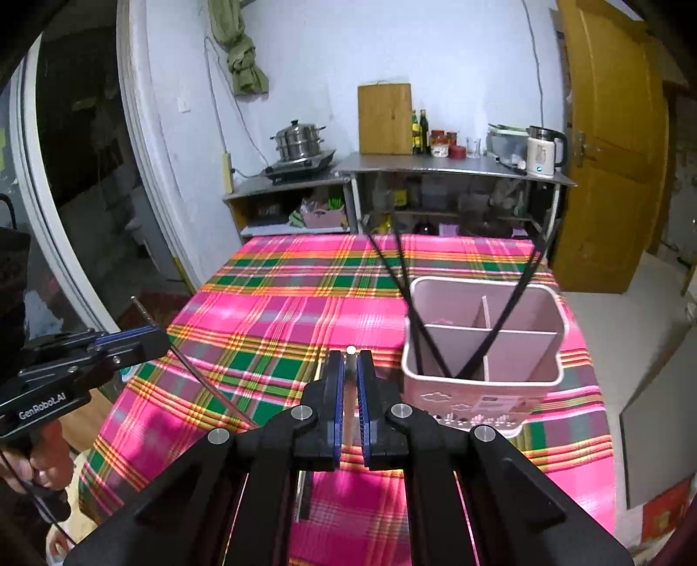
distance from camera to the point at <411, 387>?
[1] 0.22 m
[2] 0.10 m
[1]
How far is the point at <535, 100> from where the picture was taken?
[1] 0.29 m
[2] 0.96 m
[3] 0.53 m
[2]
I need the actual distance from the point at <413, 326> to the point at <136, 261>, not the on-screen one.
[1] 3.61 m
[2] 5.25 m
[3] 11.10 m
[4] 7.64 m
[1]
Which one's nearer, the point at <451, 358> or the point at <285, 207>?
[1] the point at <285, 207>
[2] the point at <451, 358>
[2]
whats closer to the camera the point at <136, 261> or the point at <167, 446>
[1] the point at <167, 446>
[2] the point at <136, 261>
[1]
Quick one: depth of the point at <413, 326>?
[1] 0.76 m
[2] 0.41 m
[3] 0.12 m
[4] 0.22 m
[4]
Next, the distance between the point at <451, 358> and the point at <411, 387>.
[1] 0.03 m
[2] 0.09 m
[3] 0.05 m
[3]
